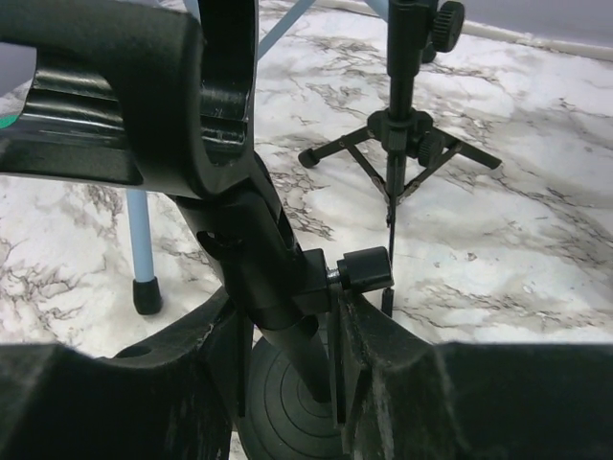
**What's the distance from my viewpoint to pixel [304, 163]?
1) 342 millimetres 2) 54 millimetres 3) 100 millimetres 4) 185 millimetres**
1

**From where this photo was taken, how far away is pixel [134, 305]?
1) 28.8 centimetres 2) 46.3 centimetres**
1

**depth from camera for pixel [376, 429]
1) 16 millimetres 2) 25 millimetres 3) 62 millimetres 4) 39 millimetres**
3

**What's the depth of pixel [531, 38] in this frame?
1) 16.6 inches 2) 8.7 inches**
1

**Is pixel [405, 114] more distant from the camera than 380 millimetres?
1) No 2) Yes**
1

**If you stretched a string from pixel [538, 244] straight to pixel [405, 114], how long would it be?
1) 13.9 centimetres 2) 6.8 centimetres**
1

